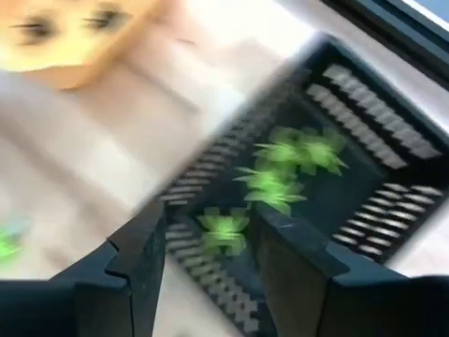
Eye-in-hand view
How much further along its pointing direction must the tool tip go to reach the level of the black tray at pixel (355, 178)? About 10 centimetres along the axis.
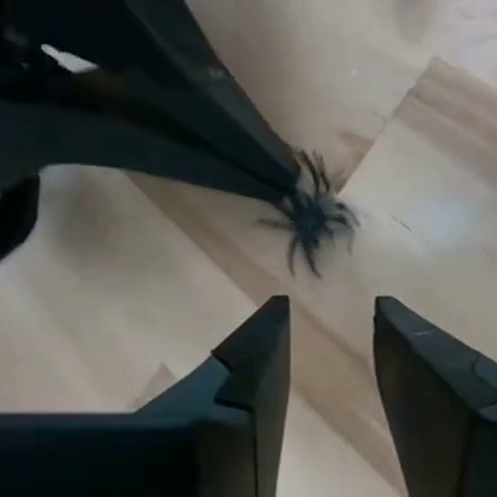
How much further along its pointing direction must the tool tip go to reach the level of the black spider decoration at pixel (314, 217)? About 3 centimetres along the axis.
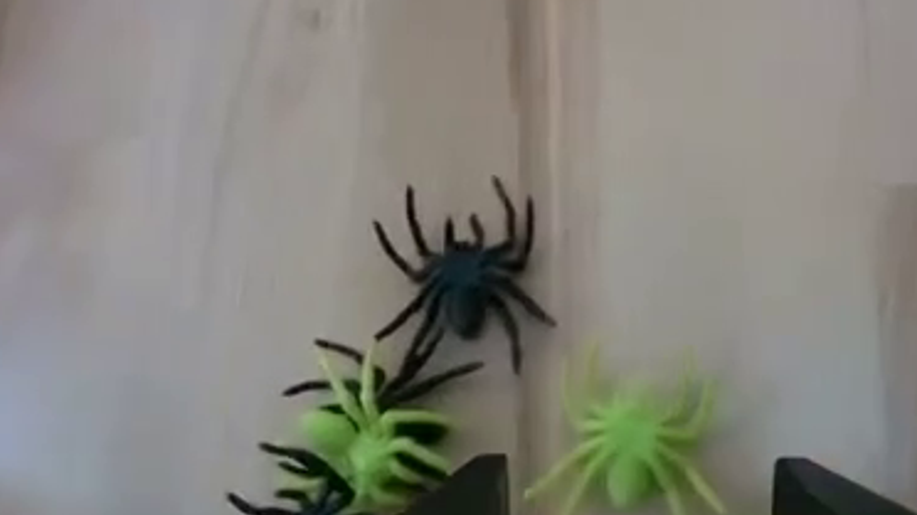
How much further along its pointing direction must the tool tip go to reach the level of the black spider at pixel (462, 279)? About 3 centimetres along the axis.
